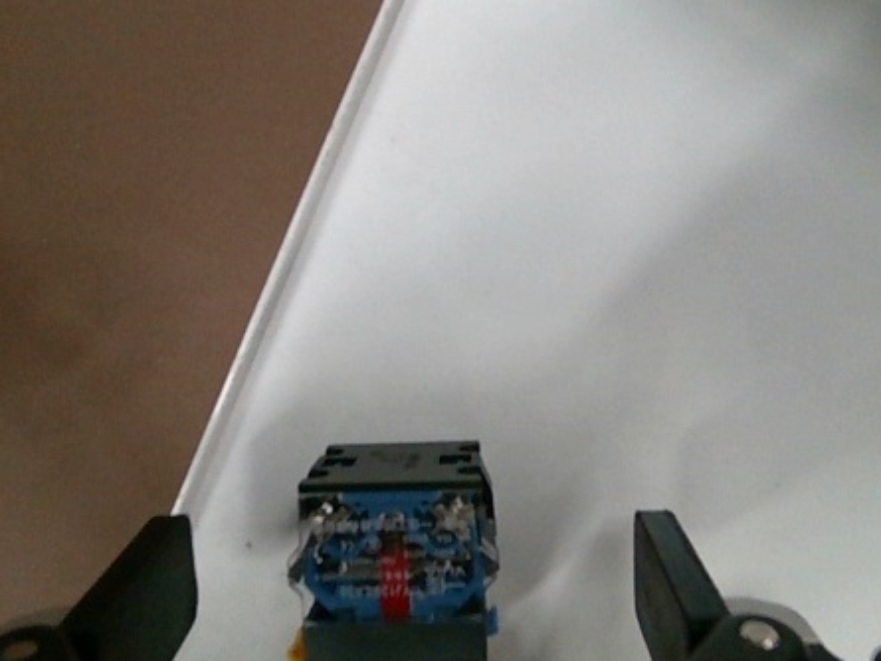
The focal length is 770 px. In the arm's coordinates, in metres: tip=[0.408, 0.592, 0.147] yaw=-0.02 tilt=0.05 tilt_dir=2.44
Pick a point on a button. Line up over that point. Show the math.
Button: at (392, 563)
Spot straight below the gripper: (413, 527)
Offset right in the picture ~ -0.001 m
Offset up in the picture ~ 0.004 m
Picture right, in the arm's axes = (cos(yaw), sin(yaw)) = (cos(-0.02), sin(-0.02)) = (1.000, -0.020)
Picture up, in the arm's axes = (-sin(yaw), cos(yaw)) = (0.020, 1.000)
Move = offset right * picture right + offset up * picture up = -0.001 * (1.000, -0.020) + 0.004 * (0.020, 1.000) = (-0.001, 0.004) m
Goal = tip + move = (0.408, 0.592) + (-0.001, 0.004) = (0.407, 0.596) m
Distance to move = sqrt((-0.001)**2 + 0.004**2) = 0.004 m
Already lined up (within 0.02 m)? 0.004 < 0.02, so yes
